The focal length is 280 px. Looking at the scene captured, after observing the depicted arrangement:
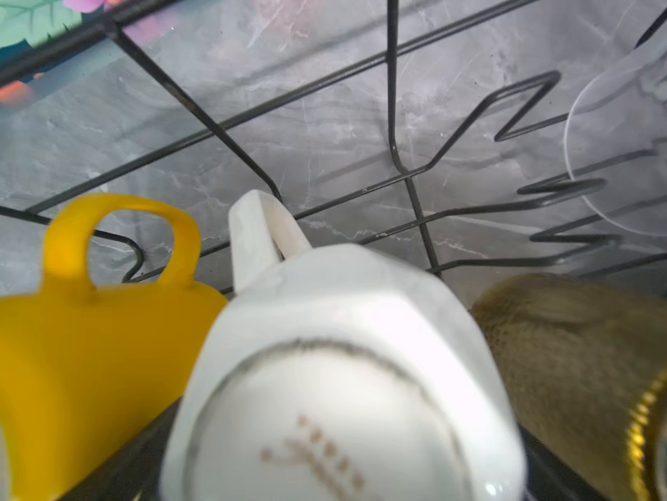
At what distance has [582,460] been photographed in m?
0.08

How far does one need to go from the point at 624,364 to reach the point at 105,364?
0.14 meters

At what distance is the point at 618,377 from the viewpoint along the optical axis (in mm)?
69

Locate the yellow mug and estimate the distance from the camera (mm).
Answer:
(60, 347), 77 mm

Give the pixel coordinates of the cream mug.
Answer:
(342, 347)

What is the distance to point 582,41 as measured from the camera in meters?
0.17

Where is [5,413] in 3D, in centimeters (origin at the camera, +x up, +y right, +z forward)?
(-3.7, -8.0, 6.8)

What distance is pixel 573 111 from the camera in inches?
6.48

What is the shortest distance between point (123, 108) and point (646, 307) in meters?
0.30

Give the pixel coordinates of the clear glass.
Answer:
[645, 151]

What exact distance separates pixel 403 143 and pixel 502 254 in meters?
0.09

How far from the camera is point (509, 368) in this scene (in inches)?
3.96

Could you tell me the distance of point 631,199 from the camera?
15.7cm

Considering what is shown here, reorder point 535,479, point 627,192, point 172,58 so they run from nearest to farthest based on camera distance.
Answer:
point 535,479 → point 627,192 → point 172,58

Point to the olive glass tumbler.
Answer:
(579,347)

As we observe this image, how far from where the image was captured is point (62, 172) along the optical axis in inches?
8.51

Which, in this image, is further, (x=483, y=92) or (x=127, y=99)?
(x=127, y=99)

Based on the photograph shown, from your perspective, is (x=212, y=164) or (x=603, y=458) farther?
(x=212, y=164)

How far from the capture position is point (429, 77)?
17.8 centimetres

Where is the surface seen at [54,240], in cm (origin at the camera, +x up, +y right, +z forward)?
(0.3, -8.9, 8.9)

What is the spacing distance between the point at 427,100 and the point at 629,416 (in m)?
0.17
